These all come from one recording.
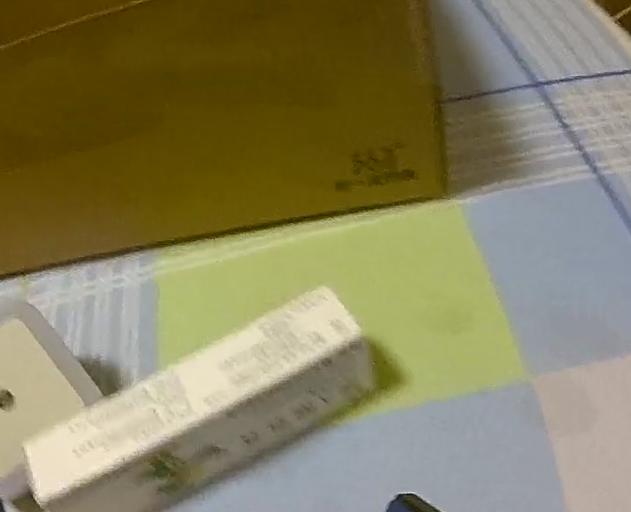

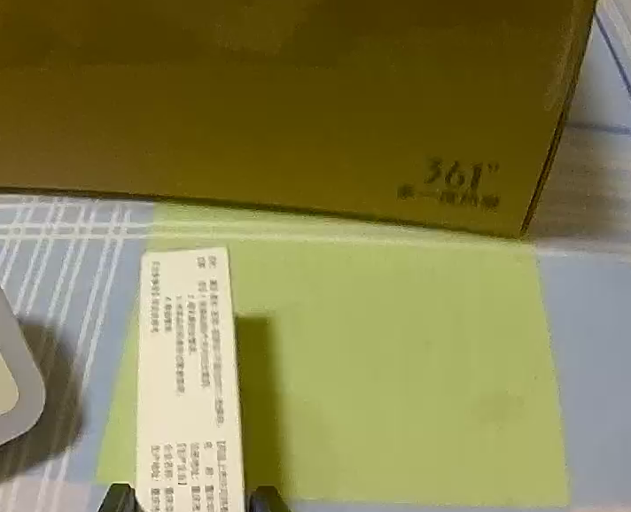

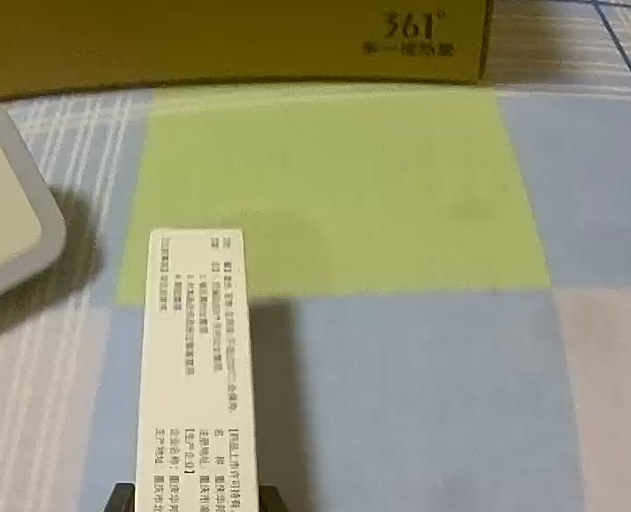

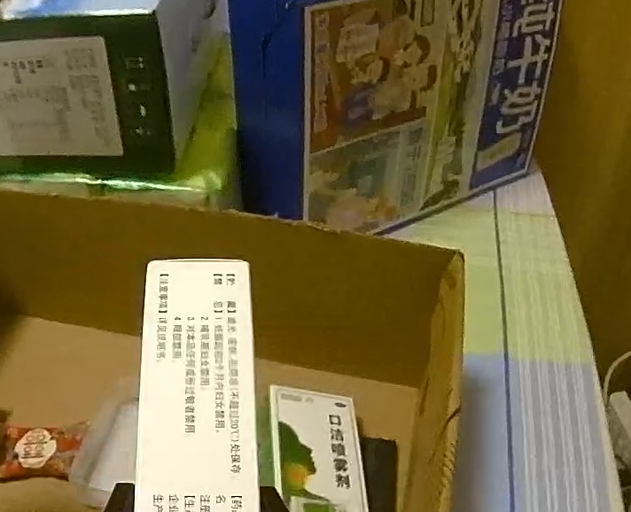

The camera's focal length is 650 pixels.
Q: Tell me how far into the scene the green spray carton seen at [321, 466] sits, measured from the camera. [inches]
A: approx. 14.3 inches
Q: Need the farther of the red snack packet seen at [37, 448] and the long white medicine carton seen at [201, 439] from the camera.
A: the red snack packet
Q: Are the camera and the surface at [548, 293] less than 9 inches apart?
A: nope
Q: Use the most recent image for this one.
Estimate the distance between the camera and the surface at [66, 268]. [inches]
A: approx. 16.8 inches
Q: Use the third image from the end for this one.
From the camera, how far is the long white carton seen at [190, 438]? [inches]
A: approx. 5.2 inches
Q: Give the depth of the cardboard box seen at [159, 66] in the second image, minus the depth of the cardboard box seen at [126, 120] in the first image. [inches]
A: -2.4 inches
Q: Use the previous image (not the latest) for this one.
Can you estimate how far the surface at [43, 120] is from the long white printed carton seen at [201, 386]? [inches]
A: approx. 7.8 inches
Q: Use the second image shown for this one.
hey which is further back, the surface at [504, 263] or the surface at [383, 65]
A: the surface at [504, 263]
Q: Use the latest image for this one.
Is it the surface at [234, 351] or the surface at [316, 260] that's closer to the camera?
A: the surface at [234, 351]
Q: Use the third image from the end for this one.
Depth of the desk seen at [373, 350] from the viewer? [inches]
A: approx. 8.5 inches
